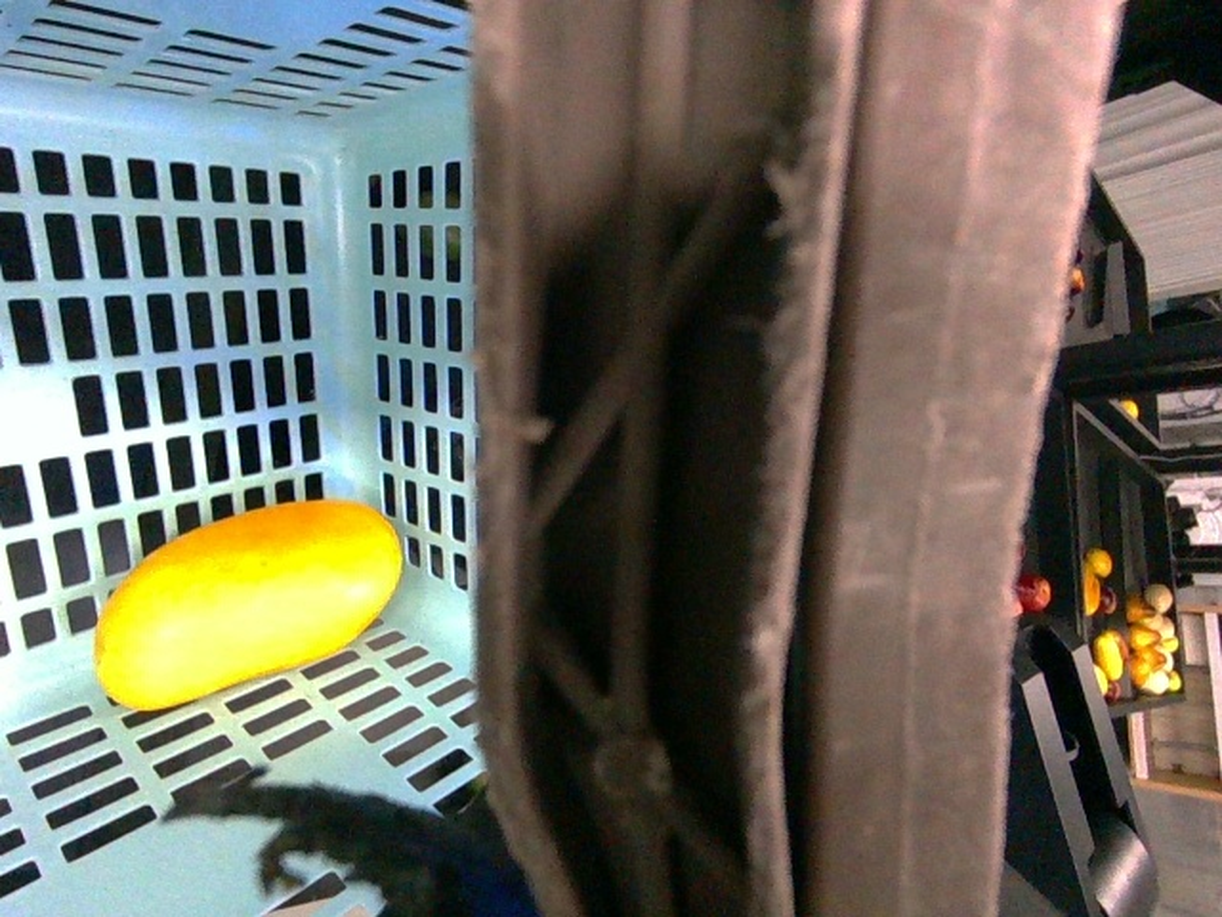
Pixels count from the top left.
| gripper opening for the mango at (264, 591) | 63 millimeters |
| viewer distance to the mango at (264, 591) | 295 millimeters |
